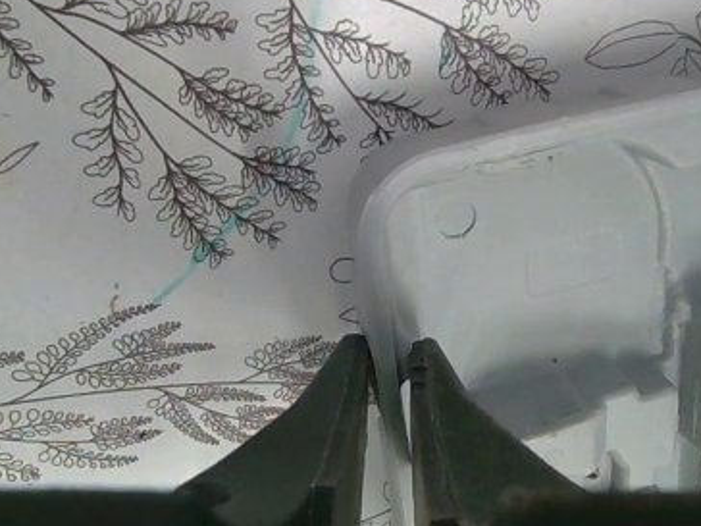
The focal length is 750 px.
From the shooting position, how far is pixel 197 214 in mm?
135

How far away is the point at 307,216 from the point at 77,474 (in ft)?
0.228

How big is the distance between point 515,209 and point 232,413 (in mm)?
70

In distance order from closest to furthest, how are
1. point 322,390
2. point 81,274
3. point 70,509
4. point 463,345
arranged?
1. point 70,509
2. point 322,390
3. point 81,274
4. point 463,345

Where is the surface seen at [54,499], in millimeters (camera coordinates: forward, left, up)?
(35, 13, -11)

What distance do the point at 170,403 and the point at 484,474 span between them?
0.086 meters

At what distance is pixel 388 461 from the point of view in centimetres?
14.2

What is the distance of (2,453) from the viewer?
14.6 cm

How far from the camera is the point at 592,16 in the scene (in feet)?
0.448

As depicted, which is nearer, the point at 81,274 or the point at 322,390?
the point at 322,390

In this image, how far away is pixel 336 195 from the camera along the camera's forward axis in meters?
0.140

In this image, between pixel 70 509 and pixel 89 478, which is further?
pixel 89 478

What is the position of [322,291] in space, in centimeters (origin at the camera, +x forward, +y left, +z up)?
(14.8, 0.5, -0.6)

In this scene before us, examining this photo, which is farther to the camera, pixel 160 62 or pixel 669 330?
pixel 669 330

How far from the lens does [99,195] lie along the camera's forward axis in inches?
5.12

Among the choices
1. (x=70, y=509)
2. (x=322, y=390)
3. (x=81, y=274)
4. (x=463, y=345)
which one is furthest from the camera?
(x=463, y=345)

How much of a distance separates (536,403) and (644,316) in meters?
0.031

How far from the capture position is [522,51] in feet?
0.448

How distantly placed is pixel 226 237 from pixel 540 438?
0.075 metres

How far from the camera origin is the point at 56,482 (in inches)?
5.97

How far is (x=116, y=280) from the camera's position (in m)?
0.137

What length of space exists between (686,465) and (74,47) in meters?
0.157

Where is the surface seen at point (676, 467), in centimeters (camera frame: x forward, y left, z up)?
(17.3, -7.8, -4.9)
